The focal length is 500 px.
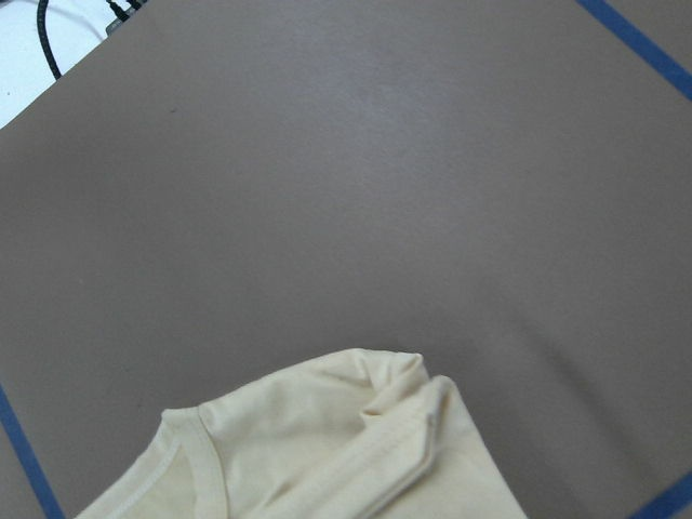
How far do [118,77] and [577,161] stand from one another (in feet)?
0.923

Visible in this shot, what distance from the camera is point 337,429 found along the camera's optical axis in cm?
24.3

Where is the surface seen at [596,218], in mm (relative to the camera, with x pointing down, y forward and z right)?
(-19, 243, 121)

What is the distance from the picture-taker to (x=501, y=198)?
10.02 inches

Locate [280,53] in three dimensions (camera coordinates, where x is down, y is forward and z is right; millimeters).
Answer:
(-123, 300, -40)

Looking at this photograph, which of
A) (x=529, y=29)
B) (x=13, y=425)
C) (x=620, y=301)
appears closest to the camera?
(x=620, y=301)

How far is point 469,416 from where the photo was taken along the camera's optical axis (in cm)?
23.3

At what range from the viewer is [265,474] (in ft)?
0.818

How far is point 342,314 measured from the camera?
0.850 feet

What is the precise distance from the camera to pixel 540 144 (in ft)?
0.839

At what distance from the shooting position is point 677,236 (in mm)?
233

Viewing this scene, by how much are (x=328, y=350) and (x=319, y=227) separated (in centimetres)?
6.6

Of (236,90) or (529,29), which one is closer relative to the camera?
(529,29)

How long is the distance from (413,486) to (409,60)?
220mm

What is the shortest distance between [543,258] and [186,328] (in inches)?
7.56

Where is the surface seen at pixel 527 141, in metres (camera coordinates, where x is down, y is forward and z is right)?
(-0.060, 0.257, 0.092)

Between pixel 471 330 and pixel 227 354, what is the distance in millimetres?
129

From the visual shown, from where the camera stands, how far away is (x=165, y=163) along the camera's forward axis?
0.302 m

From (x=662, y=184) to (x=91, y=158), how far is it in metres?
0.322

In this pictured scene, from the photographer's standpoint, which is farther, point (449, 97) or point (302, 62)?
point (302, 62)

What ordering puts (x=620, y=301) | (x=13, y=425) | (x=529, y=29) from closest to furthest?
(x=620, y=301)
(x=529, y=29)
(x=13, y=425)

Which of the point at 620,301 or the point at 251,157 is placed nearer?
the point at 620,301

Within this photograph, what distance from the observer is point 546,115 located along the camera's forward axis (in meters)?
0.258
